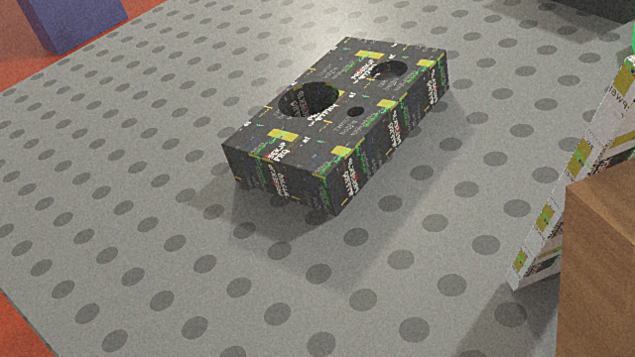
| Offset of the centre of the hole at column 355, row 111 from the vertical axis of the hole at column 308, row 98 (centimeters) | 5.0 cm |
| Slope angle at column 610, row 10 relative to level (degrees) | 90 deg |
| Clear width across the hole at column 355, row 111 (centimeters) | 1.4 cm |
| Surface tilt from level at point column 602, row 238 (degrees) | 90 deg |
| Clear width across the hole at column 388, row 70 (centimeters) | 3.2 cm |
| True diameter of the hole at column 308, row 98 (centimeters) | 5.2 cm |
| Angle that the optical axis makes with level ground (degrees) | 38 deg |
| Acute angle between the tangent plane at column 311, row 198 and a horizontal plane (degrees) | 90 deg |
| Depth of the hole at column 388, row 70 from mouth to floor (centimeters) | 0.8 cm |
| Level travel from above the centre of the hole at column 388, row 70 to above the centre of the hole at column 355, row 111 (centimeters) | 6.1 cm |
